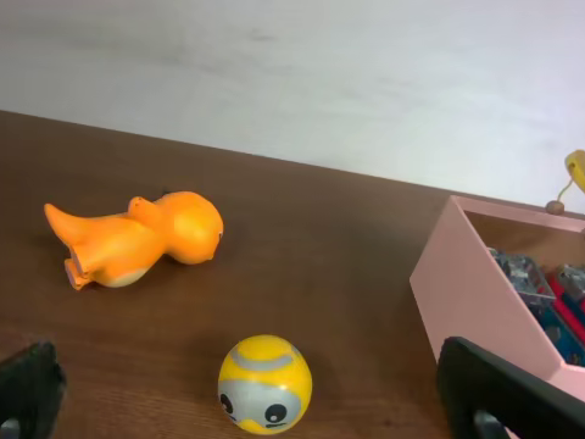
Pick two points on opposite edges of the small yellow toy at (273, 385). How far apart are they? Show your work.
Actual span ≈ 5.5 cm
Opposite edges: (218, 385), (311, 385)
Span in pixels = 311 - 218 = 93 px
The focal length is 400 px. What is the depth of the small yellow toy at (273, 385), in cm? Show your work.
Depth = focal length · actual span / span in pixels = 400 · 5.5 / 93 = 23.7 cm
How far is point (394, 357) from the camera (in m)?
0.32
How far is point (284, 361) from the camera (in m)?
0.23
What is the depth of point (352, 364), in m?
0.31
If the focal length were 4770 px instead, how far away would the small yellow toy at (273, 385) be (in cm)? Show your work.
Depth = focal length · actual span / span in pixels = 4770 · 5.5 / 93 = 282.1 cm
